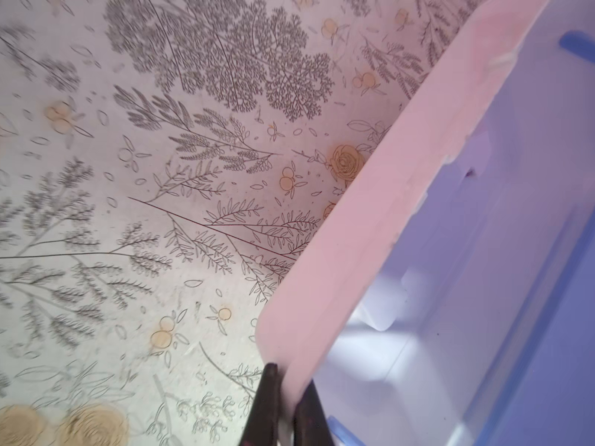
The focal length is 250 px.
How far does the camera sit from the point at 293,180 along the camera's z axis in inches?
7.39

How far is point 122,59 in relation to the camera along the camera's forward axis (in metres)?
0.16

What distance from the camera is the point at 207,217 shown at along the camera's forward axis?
0.17 m

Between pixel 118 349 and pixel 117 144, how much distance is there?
0.399ft

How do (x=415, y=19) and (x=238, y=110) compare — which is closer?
(x=238, y=110)

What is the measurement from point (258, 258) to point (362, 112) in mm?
137

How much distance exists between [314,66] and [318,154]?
63mm

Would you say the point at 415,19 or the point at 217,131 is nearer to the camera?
the point at 217,131

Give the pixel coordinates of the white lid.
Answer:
[346,251]

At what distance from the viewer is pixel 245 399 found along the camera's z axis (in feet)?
0.56

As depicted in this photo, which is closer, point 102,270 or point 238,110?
point 102,270

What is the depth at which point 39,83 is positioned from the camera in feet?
0.48

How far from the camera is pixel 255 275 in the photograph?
0.18 meters

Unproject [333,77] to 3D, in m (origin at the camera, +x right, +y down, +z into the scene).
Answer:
(0.027, -0.106, 0.201)

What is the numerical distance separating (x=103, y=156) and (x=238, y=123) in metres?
0.09

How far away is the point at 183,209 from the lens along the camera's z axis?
0.17m

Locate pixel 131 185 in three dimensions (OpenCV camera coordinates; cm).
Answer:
(-10.7, -2.3, 15.7)

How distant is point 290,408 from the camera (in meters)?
0.07
